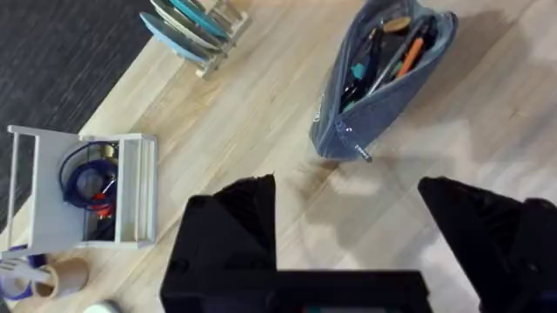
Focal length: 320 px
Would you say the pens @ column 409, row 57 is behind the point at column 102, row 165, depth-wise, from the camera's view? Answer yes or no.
no
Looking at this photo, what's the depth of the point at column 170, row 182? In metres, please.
0.538 m
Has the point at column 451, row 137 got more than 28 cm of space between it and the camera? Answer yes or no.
yes
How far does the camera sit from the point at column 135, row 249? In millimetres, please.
544 mm
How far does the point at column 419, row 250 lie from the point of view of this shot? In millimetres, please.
419 mm
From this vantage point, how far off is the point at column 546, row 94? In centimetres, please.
39.6 cm
